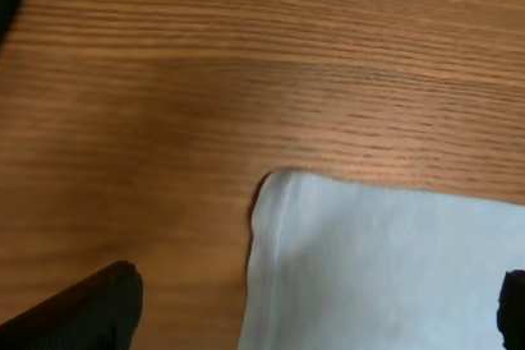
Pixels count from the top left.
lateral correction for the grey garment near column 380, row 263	Right.
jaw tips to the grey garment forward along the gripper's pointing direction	3 in.
